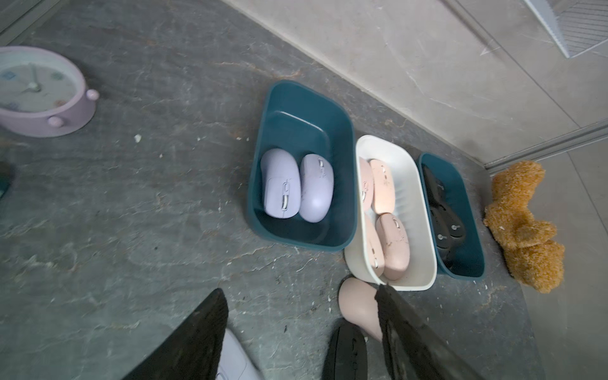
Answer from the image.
### Does the mouse at <281, 189> measure less than 10 cm from side to side? (Y/N)
Y

### How far from the camera would you say the teal plastic tub at <305, 124> is? No need to be exact.
41 cm

### From the camera, how far is the mouse at <281, 189>? No need to be exact.
31 cm

### Give an estimate of the distance between the teal plastic tub at <305, 124> and the mouse at <281, 189>. No need to be exact.
16 cm

